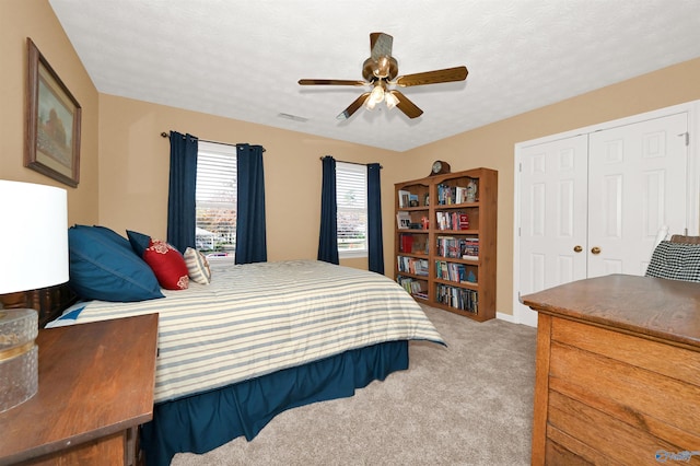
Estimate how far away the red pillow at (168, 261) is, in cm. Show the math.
Edges: (151, 239), (183, 289)
Physical size: about 36.6 cm
Size in pixels = sqrt((183 - 151)^2 + (289 - 239)^2) = 59 px
Focal length: about 290 px
Distance from the camera = focal length * physical size / size in pixels = 290 * 36.6 / 59 = 179.9 cm
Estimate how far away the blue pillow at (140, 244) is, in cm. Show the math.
Edges: (126, 231), (151, 239)
Physical size: about 17.0 cm
Size in pixels = sqrt((151 - 126)^2 + (239 - 231)^2) = 26 px
Distance from the camera = focal length * physical size / size in pixels = 290 * 17.0 / 26 = 189.6 cm
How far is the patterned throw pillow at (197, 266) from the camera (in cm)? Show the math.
Edges: (193, 248), (203, 285)
Physical size: about 27.6 cm
Size in pixels = sqrt((203 - 193)^2 + (285 - 248)^2) = 38 px
Distance from the camera = focal length * physical size / size in pixels = 290 * 27.6 / 38 = 210.6 cm
